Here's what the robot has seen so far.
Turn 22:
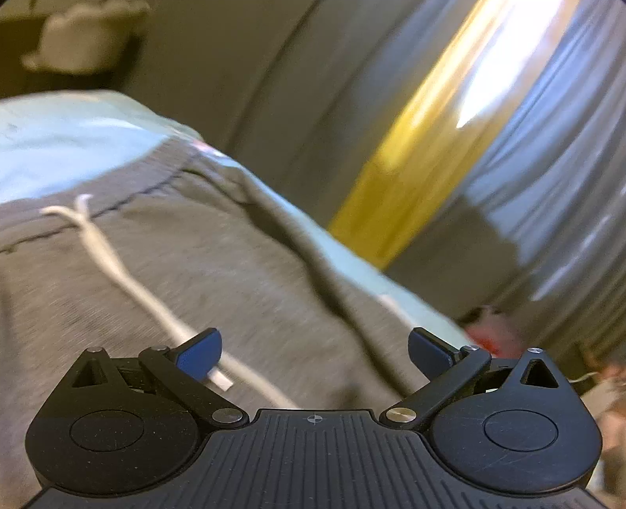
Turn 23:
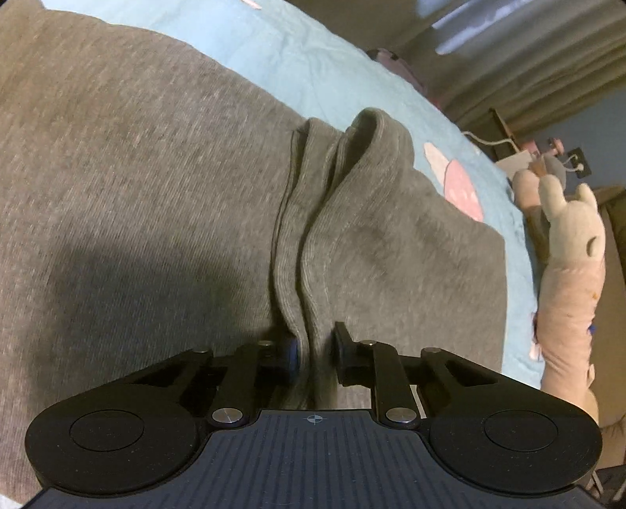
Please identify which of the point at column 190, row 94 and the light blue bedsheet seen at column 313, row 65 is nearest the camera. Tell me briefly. The point at column 190, row 94 sits closer.
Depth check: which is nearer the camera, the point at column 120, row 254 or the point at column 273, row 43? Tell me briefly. Should be the point at column 120, row 254.
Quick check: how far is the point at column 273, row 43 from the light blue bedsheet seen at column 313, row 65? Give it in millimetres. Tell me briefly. About 43 mm apart.
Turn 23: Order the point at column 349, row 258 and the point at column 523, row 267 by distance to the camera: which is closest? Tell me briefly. The point at column 349, row 258, by the look of it.
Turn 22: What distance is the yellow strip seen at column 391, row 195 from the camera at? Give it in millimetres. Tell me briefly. Somewhere near 996 mm.
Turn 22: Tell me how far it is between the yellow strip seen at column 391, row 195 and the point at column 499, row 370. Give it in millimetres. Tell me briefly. Close to 974 mm.
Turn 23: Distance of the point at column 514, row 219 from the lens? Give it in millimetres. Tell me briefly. 464 mm or so.
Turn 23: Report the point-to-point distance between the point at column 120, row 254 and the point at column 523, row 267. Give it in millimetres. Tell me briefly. Estimated: 544 mm.
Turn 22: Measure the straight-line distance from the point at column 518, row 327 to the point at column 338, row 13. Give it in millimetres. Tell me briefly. They're about 1427 mm apart.
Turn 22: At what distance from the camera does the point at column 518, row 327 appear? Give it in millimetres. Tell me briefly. Looks like 1037 mm.
